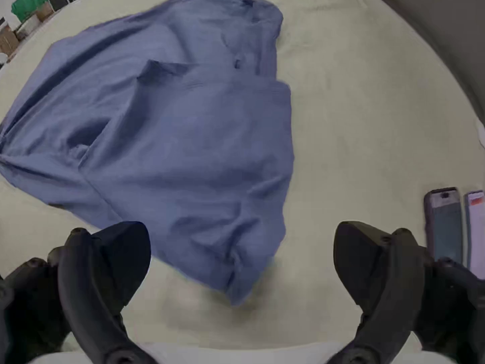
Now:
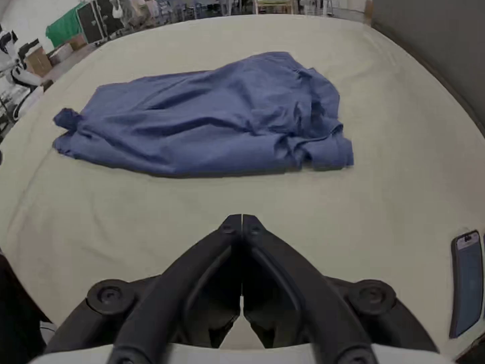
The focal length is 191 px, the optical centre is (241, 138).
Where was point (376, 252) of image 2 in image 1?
[317, 191]
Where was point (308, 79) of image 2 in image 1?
[251, 5]
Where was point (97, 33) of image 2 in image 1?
out of view
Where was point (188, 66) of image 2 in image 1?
[134, 9]
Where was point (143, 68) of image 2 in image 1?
[93, 18]
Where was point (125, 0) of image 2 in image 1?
out of view
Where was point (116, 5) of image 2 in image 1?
out of view
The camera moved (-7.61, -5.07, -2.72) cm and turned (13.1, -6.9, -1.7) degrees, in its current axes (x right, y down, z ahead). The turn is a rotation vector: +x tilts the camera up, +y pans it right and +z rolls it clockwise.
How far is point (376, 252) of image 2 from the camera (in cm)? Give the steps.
In image 1: (317, 191)
Lens distortion: too large to triangulate
Estimated depth ≈ 16.2 cm
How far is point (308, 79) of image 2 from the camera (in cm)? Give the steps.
In image 1: (251, 5)
Lens distortion: too large to triangulate
Estimated depth ≈ 36.8 cm
